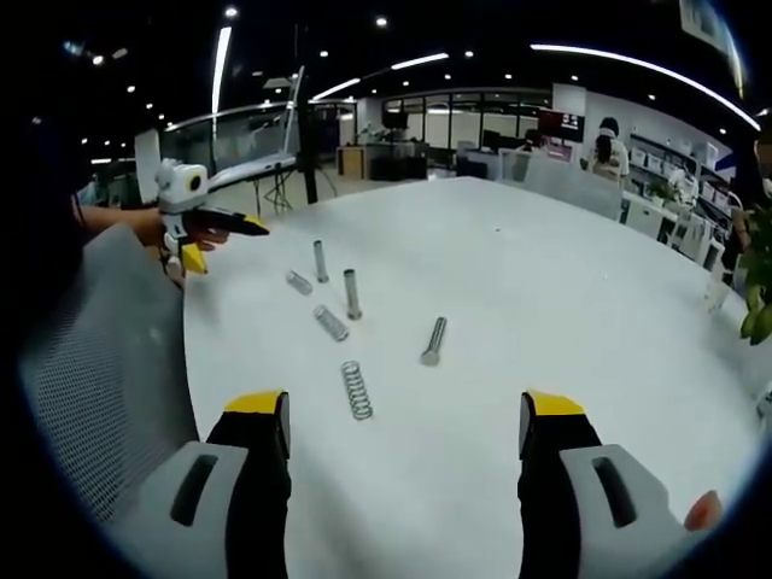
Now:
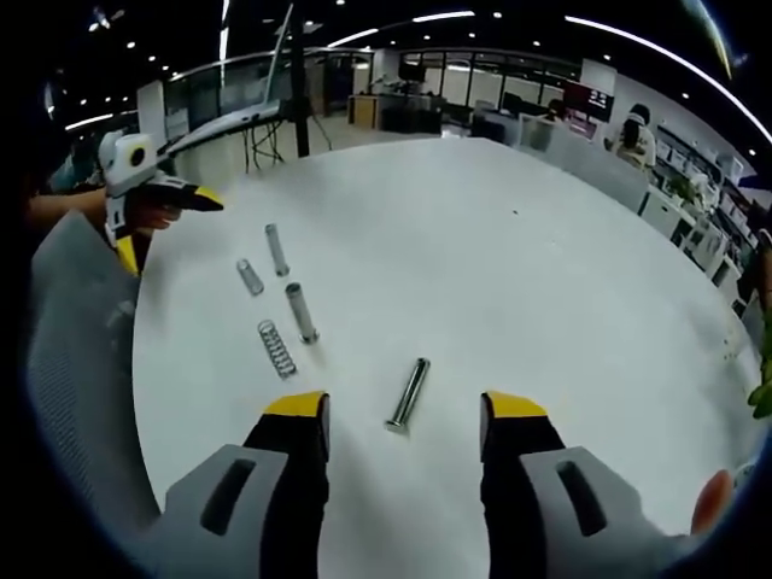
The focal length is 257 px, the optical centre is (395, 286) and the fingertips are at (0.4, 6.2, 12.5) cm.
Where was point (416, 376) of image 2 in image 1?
[438, 325]
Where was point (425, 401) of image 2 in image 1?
[447, 341]
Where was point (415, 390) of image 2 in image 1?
[439, 333]
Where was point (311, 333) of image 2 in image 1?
[357, 311]
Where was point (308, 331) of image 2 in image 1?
[355, 309]
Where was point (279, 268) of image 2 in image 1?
[321, 276]
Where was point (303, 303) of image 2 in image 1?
[354, 285]
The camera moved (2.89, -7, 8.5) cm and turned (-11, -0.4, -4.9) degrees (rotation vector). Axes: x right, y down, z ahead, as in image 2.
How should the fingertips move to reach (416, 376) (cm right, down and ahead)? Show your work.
Match in image 1: (438, 325)
Lens distortion: small
Without the rotation = (438, 325) rotated by (11, 0.4, 4.9) degrees = (438, 279)
Shift in y = 279 - 376 = -97 px
Pixels from centre = 279 - 286 = -7 px
Depth = (focal length * move down - pixels from centre * move ahead) / shift = (257 * (-7) - (-7) * 8.5) / (-97) = (-1799 - (-59.5)) / (-97) = -1739.5 / (-97) = 17.9 cm
Right of the camera ~ 1.5 cm
Down from the camera ~ 6.5 cm
Offset = (right, down, depth) - fingertips = (1.5, 6.5, 17.9) - (0.4, 6.2, 12.5) = (1.1, 0.3, 5.4) cm
Is that point where the fingertips would close? no
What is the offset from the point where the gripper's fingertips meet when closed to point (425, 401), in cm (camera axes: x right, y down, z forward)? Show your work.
Match in image 1: (447, 341)
Lens distortion: small
Without the rotation = (447, 341) rotated by (11, 0.4, 4.9) degrees = (445, 295)
Shift in y = 295 - 401 = -106 px
Pixels from centre = 295 - 286 = 9 px
Depth = (focal length * move down - pixels from centre * move ahead) / shift = (257 * (-7) - 9 * 8.5) / (-106) = (-1799 - 76.5) / (-106) = -1875.5 / (-106) = 17.7 cm
Right of the camera ~ 2.2 cm
Down from the camera ~ 8.5 cm
Offset = (right, down, depth) - fingertips = (2.2, 8.5, 17.7) - (0.4, 6.2, 12.5) = (1.8, 2.3, 5.2) cm
Is that point where the fingertips would close? no
